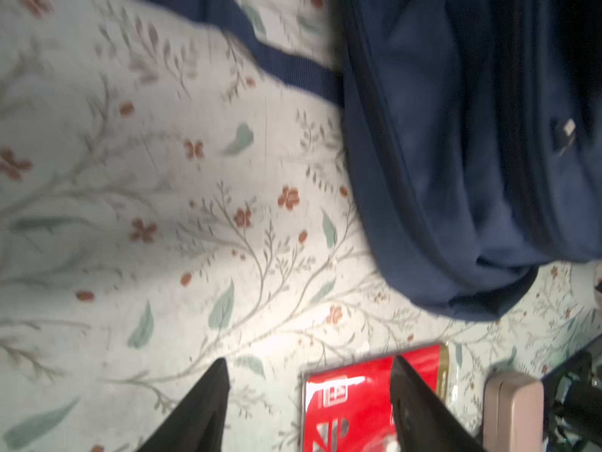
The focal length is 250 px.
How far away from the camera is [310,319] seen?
197 millimetres

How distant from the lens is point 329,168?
19.9 cm

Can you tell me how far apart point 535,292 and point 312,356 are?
0.34m

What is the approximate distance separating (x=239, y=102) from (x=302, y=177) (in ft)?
0.21

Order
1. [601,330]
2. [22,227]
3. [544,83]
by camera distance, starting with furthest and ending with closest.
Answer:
[601,330], [22,227], [544,83]

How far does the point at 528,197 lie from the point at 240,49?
0.19m

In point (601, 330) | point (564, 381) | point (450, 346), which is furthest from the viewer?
point (601, 330)

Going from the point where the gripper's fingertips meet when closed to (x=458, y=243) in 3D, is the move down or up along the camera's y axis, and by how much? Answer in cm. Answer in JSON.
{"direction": "up", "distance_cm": 4.1}

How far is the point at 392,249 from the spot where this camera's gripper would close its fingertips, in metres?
0.12

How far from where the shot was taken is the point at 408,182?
0.501ft

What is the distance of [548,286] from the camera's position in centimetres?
34.8

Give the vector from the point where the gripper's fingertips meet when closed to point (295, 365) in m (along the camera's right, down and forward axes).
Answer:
(-0.006, 0.048, 0.099)

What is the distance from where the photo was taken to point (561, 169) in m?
0.12

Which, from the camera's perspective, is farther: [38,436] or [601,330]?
[601,330]

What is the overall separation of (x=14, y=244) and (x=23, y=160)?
39 mm

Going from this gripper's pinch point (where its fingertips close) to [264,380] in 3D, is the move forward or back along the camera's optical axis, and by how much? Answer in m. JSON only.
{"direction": "forward", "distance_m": 0.089}

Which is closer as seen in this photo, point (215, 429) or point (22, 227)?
point (215, 429)

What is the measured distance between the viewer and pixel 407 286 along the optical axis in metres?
0.20

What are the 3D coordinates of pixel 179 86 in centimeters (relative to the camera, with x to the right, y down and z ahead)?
(-7.3, -7.9, 15.5)

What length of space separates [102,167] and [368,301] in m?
0.21

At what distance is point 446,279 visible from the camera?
0.562 ft

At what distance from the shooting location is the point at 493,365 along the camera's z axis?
299 mm

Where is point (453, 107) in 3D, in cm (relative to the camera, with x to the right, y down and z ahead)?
(9.1, -6.6, 14.7)

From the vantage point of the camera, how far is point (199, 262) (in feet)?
0.54

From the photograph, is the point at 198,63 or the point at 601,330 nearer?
the point at 198,63

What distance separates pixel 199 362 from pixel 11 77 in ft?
0.56

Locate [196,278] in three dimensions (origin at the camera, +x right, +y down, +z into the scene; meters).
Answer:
(-0.066, 0.031, 0.163)
